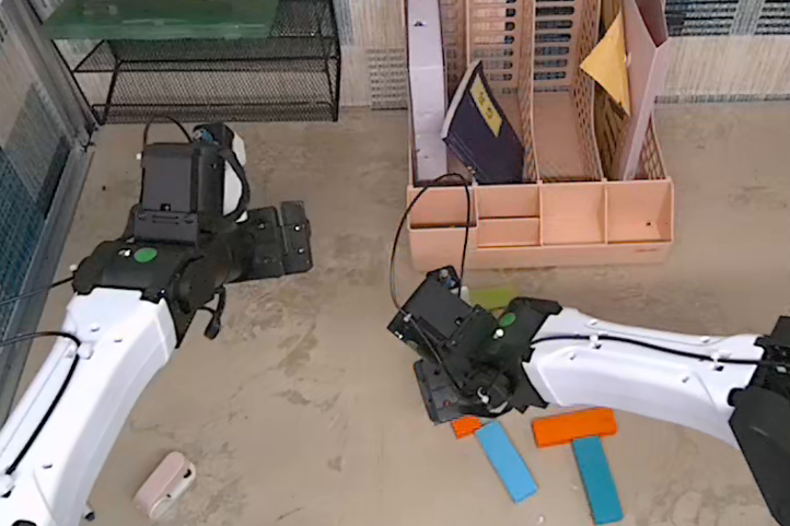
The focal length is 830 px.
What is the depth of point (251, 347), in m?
0.99
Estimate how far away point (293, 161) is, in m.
1.18
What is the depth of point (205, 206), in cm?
65.6
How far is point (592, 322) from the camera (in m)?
0.63
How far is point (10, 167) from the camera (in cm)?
108.4
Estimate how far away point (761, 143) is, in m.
1.21
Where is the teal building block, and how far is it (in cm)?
(602, 498), 87.6 cm
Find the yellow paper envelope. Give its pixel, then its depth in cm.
(605, 62), 92.5 cm
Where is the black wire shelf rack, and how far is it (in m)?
(291, 77), 1.219 m
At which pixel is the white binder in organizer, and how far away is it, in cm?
(425, 3), 106.5 cm
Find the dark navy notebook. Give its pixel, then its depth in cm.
(478, 127), 106.6 cm
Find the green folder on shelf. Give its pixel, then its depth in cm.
(119, 10), 99.2 cm
